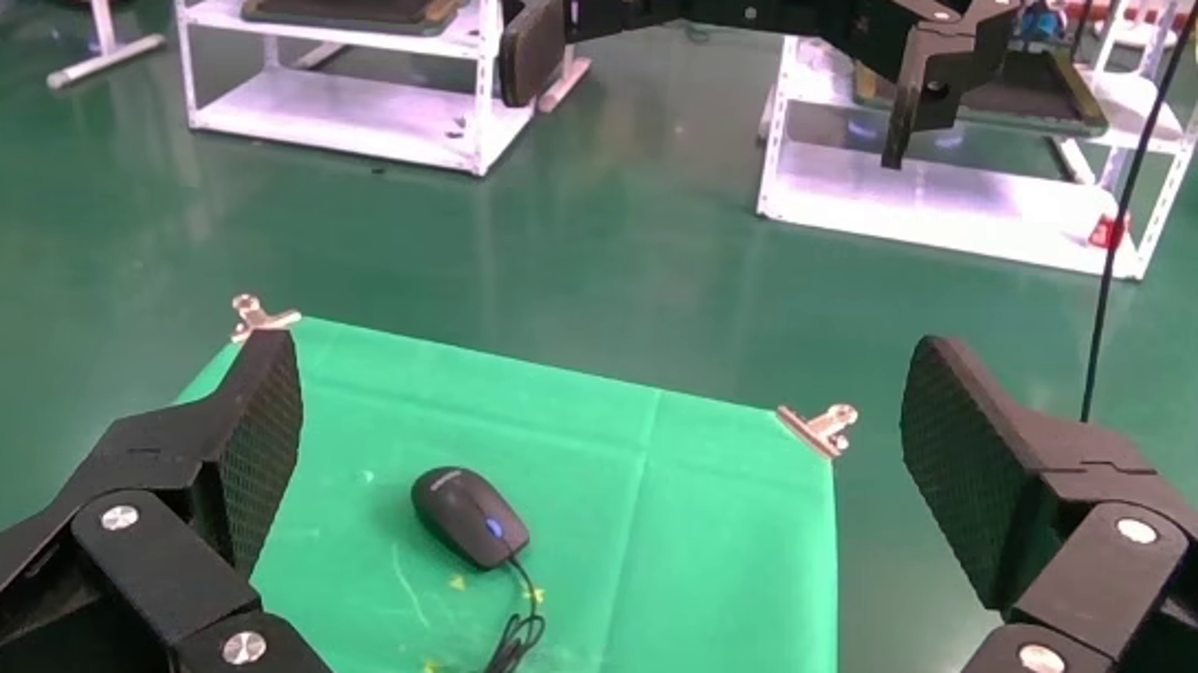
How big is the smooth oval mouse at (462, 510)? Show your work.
Actual size ≈ 8.8 cm
Opposite edges: (428, 472), (505, 559)
Apparent size = √((505 - 428)² + (559 - 472)²) = 116 px
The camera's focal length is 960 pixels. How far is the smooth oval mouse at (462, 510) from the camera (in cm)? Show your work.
Distance from the camera = focal length · actual size / apparent size = 960 · 8.8 / 116 = 72.8 cm
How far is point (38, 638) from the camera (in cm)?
9.6
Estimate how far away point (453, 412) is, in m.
0.839
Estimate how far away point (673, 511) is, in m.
0.757
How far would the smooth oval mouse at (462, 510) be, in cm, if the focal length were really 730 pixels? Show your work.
Distance from the camera = focal length · actual size / apparent size = 730 · 8.8 / 116 = 55.4 cm
